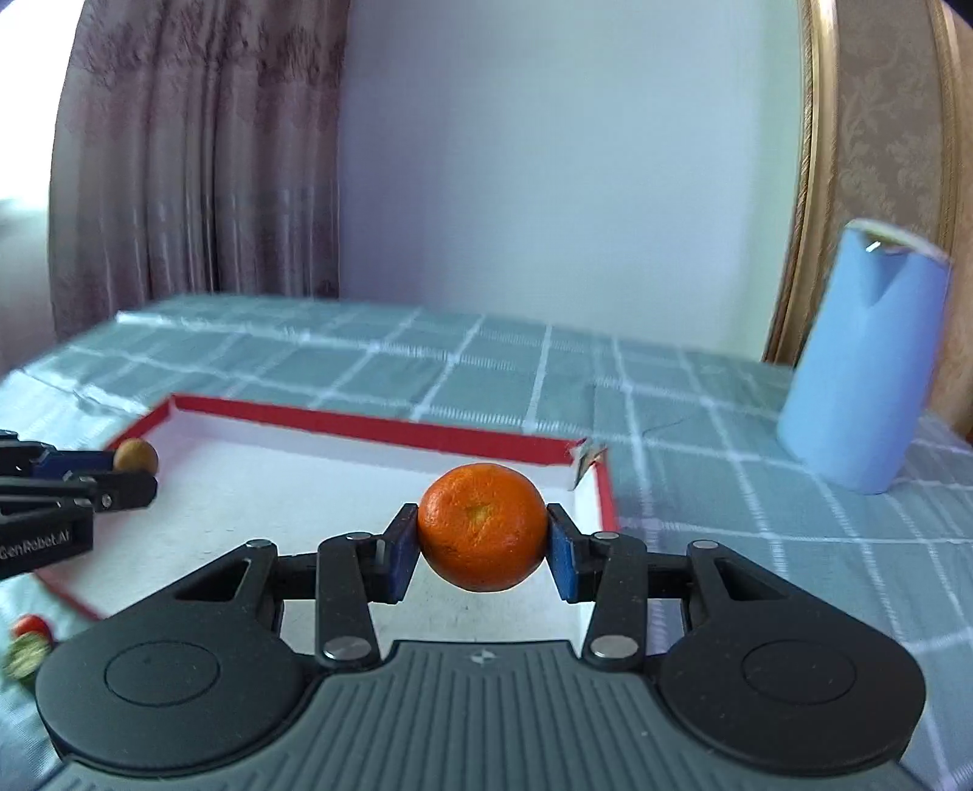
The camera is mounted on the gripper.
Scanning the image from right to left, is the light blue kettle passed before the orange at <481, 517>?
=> yes
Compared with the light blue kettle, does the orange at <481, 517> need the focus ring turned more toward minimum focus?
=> yes
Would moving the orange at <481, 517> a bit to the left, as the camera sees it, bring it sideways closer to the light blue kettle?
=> no
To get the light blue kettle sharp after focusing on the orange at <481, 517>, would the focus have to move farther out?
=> yes
